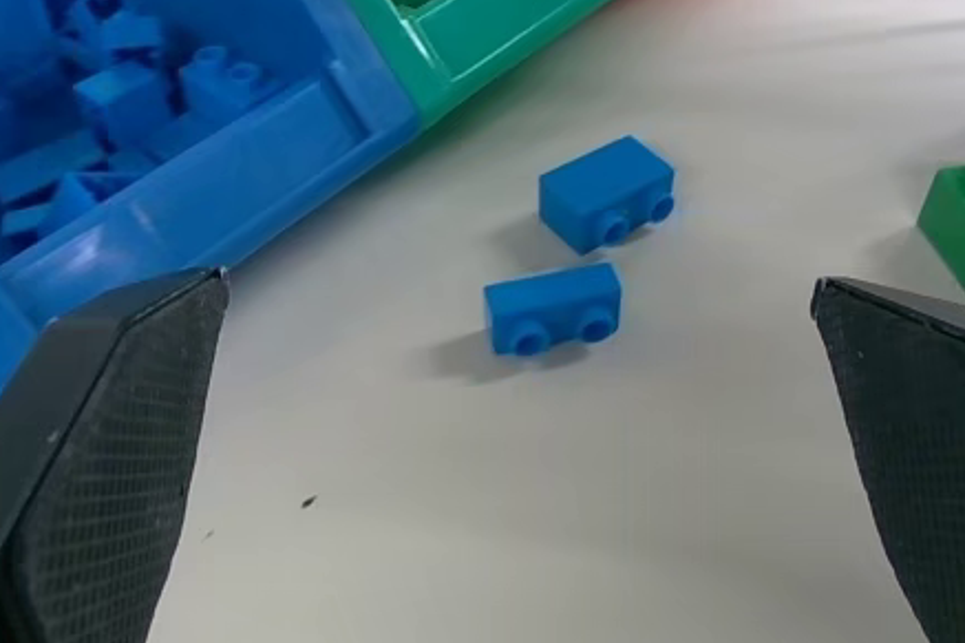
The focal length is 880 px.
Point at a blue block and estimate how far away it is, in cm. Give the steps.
Location: (610, 191)
Edge pixels: (547, 225), (670, 166)
Size in the image = √((670 - 547)² + (225 - 166)²) = 136 px
True size ≈ 3.6 cm
Depth = focal length × true size / size in the image = 880 × 3.6 / 136 = 23.3 cm
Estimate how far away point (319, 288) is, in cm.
23.3
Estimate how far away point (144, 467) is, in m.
0.076
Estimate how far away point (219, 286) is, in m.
0.099
